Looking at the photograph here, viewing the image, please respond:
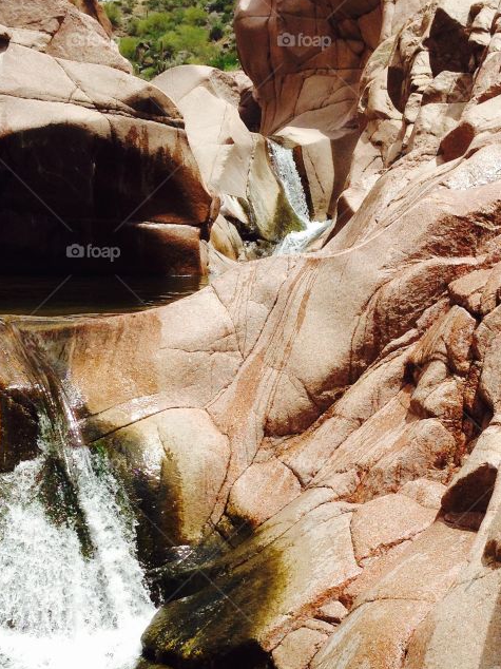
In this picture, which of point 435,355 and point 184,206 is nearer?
point 435,355

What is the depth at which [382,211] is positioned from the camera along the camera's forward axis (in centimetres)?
1194

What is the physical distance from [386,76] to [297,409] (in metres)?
13.8

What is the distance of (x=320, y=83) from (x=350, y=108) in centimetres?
195

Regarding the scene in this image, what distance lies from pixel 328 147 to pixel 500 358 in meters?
19.4

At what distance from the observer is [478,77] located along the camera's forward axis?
47.3ft

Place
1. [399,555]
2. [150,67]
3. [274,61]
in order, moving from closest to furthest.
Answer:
1. [399,555]
2. [274,61]
3. [150,67]

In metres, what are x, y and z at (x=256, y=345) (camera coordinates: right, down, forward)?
(0.07, 0.12, 10.38)

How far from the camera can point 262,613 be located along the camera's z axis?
23.4 feet

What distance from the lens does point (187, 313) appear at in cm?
1073

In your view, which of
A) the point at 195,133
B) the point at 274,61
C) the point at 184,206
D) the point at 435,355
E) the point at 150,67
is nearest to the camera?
the point at 435,355

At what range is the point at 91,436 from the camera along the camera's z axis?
974cm

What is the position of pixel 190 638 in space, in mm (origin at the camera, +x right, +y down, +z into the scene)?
(-448, 2266, 7385)

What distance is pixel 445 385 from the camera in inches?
323

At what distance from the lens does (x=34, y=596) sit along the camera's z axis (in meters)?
8.36

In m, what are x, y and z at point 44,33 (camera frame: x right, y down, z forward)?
(-3.78, -5.53, 19.14)

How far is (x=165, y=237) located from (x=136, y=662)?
11891 millimetres

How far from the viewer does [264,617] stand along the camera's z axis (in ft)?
23.2

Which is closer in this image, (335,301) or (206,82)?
(335,301)

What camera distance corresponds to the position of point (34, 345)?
407 inches

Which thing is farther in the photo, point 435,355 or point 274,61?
point 274,61

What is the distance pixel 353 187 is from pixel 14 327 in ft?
26.8

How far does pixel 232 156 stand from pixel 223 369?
1405 cm
